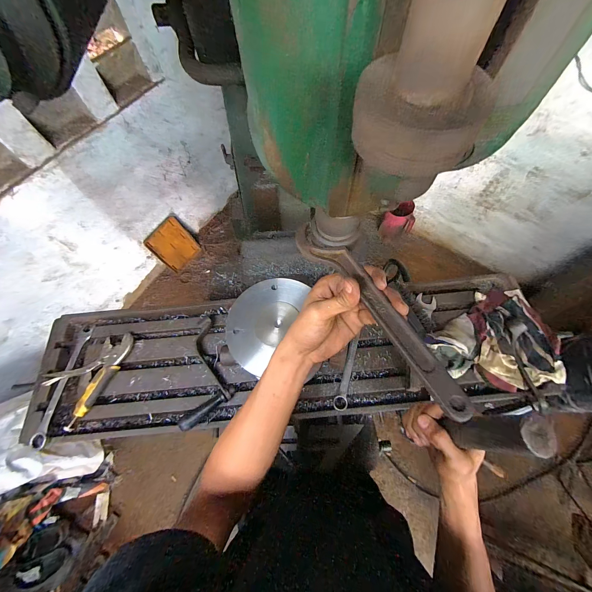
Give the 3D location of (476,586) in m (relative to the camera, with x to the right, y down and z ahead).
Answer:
(0.208, 0.335, 0.307)

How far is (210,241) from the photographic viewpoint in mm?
1822

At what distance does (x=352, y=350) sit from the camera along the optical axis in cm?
55.1

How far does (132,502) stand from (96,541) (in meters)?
0.167

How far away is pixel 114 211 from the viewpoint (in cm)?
128.7

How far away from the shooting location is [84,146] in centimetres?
107.4

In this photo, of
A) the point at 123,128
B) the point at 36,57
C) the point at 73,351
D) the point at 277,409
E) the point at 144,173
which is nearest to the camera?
the point at 36,57

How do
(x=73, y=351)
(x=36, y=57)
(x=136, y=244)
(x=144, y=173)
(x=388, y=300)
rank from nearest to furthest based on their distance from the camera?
(x=36, y=57)
(x=388, y=300)
(x=73, y=351)
(x=144, y=173)
(x=136, y=244)

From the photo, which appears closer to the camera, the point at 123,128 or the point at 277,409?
the point at 277,409

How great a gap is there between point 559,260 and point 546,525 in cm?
127.0

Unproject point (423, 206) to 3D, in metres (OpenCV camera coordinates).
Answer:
(0.757, -0.530, 1.581)

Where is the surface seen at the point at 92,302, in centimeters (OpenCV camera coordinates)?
(-106.3, 3.4, 139.3)

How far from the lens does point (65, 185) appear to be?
3.530ft

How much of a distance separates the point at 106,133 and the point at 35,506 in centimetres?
155.6

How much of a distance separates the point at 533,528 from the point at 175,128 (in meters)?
2.611

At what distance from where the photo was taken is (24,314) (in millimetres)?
1136

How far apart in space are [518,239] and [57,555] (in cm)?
256.9

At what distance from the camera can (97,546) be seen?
114.4 cm

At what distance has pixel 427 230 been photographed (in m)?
1.695

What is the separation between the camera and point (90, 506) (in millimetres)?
1182

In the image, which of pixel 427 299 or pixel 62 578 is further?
pixel 62 578

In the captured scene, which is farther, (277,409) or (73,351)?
(73,351)

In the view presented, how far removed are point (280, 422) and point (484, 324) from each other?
0.469 meters
